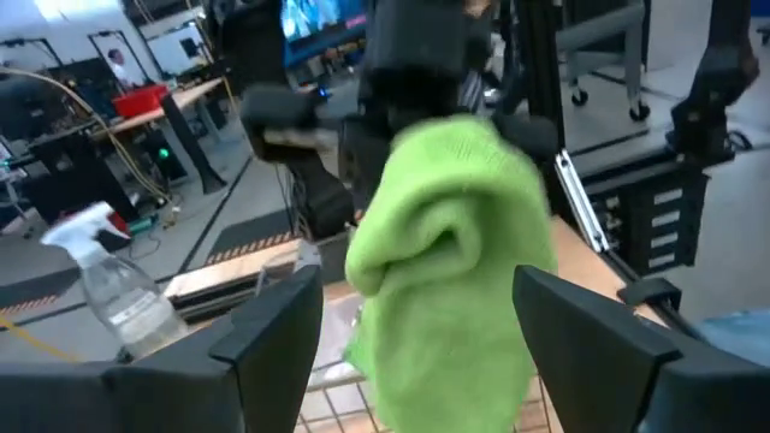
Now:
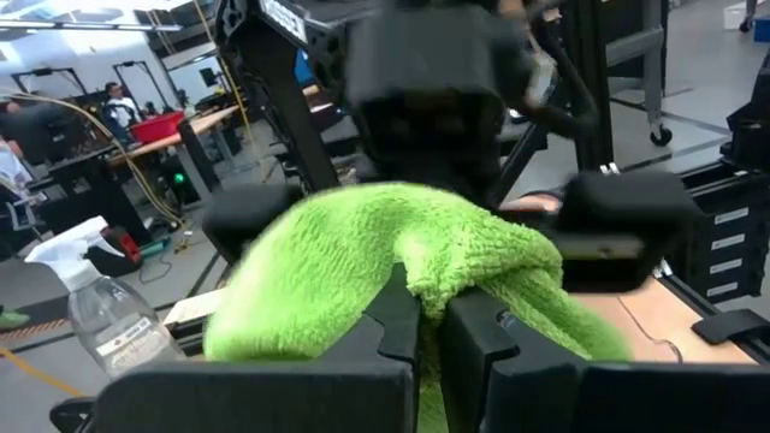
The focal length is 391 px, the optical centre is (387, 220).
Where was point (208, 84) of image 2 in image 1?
[190, 55]
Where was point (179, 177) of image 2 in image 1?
[164, 152]
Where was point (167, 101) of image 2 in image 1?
[148, 73]
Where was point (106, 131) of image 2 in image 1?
[86, 106]
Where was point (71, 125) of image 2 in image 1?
[49, 100]
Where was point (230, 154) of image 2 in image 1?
[215, 128]
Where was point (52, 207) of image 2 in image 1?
[34, 184]
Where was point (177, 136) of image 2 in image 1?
[160, 110]
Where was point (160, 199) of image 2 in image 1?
[145, 175]
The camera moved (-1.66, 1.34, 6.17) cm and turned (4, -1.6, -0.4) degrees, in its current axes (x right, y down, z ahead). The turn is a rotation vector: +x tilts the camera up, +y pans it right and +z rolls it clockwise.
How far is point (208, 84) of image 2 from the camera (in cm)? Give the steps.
Match in image 1: (190, 55)
Lens distortion: small
Corrected for the turn = (190, 55) rotated by (-4, 1.6, 0.4) degrees = (209, 87)
Disparity in y = 87 - 84 = 3 px, too small to triangulate
Estimated depth ≈ 477.3 cm
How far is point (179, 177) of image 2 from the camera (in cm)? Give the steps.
Match in image 1: (164, 152)
Lens distortion: small
Corrected for the turn = (164, 152) rotated by (-4, 1.6, 0.4) degrees = (181, 179)
Disparity in x = 181 - 179 = 2 px, too small to triangulate
Estimated depth ≈ 435.4 cm
